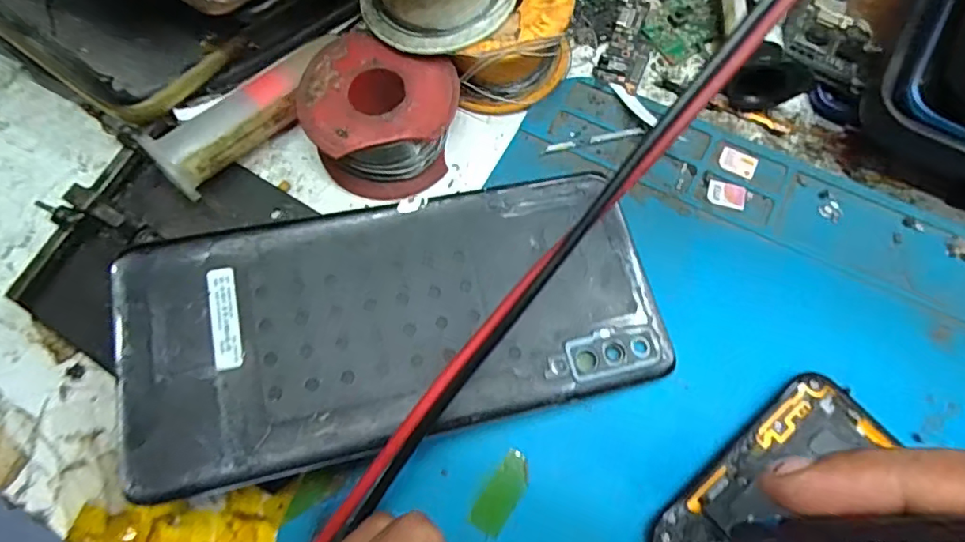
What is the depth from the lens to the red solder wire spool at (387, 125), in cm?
19.1
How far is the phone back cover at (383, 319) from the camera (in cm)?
16.7
